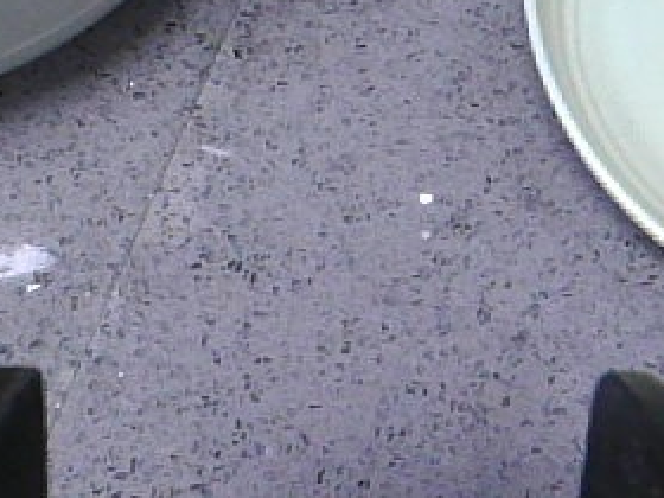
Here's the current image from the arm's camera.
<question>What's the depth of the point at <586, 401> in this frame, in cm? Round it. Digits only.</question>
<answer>32</answer>
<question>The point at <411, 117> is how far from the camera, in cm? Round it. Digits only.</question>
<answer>34</answer>
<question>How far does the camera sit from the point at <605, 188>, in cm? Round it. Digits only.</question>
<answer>31</answer>
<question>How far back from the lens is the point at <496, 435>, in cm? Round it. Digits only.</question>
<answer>31</answer>
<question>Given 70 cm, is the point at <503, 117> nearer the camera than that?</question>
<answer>Yes.</answer>
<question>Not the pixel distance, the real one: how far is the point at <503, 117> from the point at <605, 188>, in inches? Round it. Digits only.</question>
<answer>2</answer>
